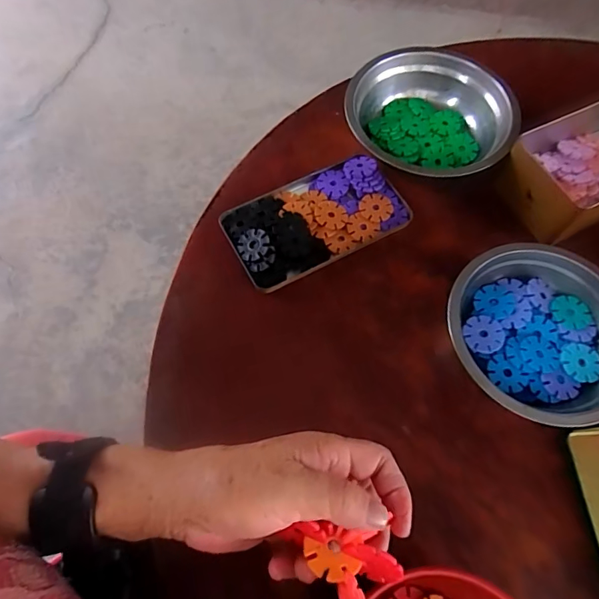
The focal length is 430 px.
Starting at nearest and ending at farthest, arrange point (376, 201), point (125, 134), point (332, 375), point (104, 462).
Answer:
point (104, 462) < point (332, 375) < point (376, 201) < point (125, 134)

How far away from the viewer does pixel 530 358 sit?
0.35m

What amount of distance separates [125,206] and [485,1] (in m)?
1.22

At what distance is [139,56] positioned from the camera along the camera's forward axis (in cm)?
120.8

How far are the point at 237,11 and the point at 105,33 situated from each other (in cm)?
37.8

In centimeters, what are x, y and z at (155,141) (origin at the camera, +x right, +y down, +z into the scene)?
(-37.1, -40.5, 111.4)

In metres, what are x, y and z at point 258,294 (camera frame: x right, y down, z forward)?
(-0.037, -0.004, 0.386)

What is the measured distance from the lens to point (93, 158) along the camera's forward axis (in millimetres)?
1128

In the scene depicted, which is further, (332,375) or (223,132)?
(223,132)

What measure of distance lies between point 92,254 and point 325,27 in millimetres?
919

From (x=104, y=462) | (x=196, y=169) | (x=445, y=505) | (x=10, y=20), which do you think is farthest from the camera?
(x=10, y=20)

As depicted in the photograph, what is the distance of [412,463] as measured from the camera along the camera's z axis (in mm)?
331

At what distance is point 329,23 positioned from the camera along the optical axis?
1.26m

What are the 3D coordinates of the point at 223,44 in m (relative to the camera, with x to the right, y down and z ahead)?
(-0.220, -0.733, 1.247)

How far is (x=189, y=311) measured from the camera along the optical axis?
38.1 cm

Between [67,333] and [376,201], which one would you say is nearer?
[376,201]

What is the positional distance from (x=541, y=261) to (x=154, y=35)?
128.8cm

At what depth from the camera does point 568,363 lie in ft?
1.13

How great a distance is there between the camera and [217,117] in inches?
44.48

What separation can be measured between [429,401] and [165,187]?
2.935ft

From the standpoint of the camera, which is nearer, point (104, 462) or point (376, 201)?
point (104, 462)

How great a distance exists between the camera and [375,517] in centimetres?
22.0

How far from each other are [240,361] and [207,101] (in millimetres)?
988
